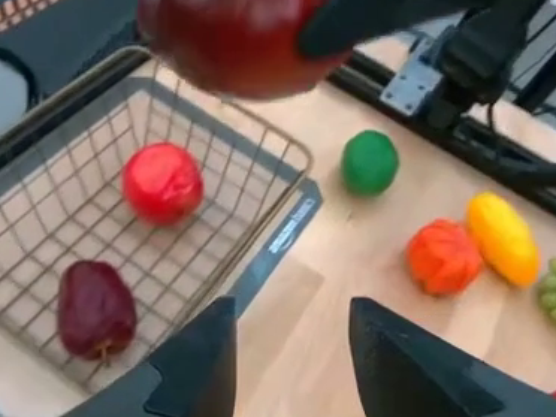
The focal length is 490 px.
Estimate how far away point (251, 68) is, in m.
0.195
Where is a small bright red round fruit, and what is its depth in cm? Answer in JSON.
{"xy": [165, 181], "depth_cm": 46.5}
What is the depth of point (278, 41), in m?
0.187
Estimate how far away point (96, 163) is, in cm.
53.7
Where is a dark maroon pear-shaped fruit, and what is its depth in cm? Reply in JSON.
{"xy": [97, 307], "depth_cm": 39.1}
